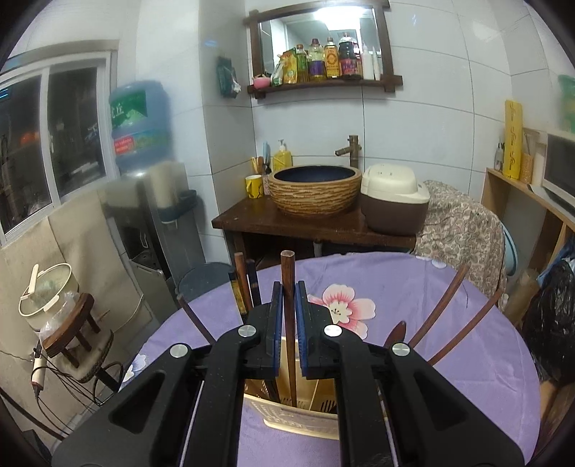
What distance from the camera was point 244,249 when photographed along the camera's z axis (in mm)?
931

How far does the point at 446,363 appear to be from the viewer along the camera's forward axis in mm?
249

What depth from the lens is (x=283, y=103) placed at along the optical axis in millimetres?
1010

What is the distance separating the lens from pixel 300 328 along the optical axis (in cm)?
8.6

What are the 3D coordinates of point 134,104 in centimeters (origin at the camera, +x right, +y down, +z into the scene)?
(-60.1, -49.8, 60.2)

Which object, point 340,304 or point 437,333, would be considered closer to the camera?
point 437,333

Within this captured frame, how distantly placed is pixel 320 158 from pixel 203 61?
2.439ft

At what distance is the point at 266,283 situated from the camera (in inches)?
19.67

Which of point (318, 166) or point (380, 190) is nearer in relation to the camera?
point (380, 190)

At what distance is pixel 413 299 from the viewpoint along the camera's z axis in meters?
0.390

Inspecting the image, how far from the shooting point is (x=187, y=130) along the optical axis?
80.7 cm

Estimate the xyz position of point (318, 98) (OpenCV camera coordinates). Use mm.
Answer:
(150, -654, 942)

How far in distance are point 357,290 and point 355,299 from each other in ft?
0.090

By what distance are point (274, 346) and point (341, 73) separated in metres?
1.039

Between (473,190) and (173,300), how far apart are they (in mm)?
1608

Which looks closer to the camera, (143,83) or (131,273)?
(143,83)

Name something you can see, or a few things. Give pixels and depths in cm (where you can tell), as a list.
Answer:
- water jug (142, 126)
- holder (298, 417): 14.0 cm

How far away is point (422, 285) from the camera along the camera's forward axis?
0.414 m
